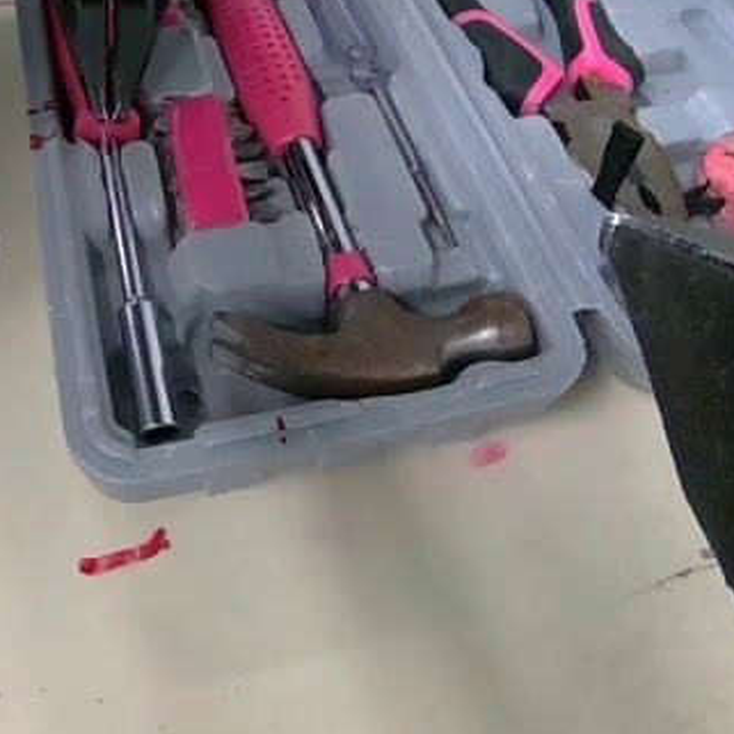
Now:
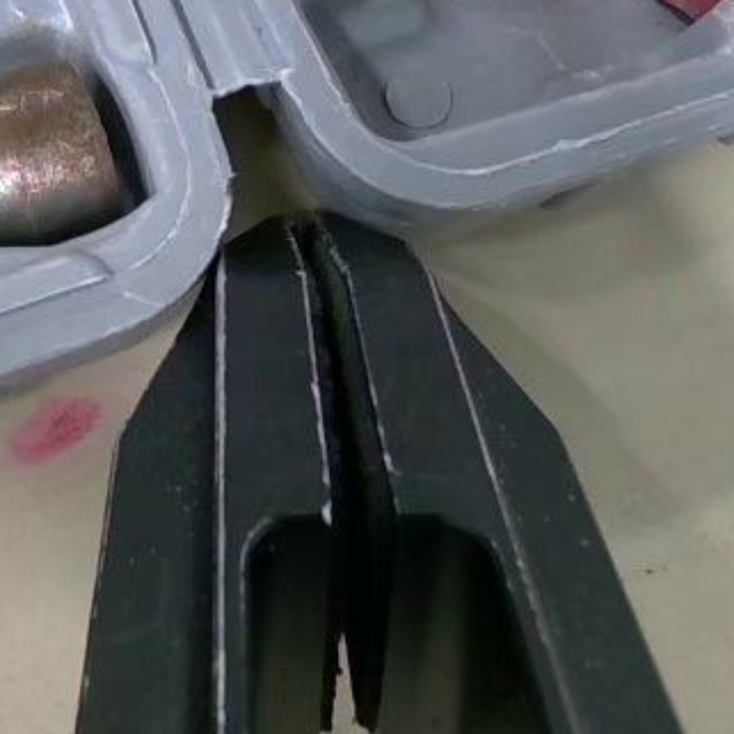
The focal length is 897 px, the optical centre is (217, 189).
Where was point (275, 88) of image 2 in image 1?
[594, 311]
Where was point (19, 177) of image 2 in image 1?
[498, 334]
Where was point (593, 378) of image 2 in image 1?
out of view
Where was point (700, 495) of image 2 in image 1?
out of view
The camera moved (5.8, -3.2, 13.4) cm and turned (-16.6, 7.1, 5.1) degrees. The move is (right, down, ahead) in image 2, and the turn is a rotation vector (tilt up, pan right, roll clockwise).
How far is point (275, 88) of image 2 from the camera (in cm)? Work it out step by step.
Same point in image 1: (594, 311)
Lens distortion: small
Without the rotation = (594, 311) rotated by (16.6, -7.1, -5.1) degrees = (468, 21)
Shift in x = 468 − 275 = 193 px
Pixels from centre = 468 − 217 = 251 px
Depth = (focal length × move right − pixels from centre × move ahead) ÷ shift = (897 × 5.8 − 251 × 13.4) ÷ 193 = (5202.6 − 3363.4) ÷ 193 = 1839.2 ÷ 193 = 9.5 cm
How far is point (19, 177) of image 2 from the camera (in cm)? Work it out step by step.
Same point in image 1: (498, 334)
Lens distortion: small
Without the rotation = (498, 334) rotated by (16.6, -7.1, -5.1) degrees = (379, 52)
Shift in x = 379 − 19 = 360 px
Pixels from centre = 379 − 217 = 162 px
Depth = (focal length × move right − pixels from centre × move ahead) ÷ shift = (897 × 5.8 − 162 × 13.4) ÷ 360 = (5202.6 − 2170.8) ÷ 360 = 3031.8 ÷ 360 = 8.4 cm
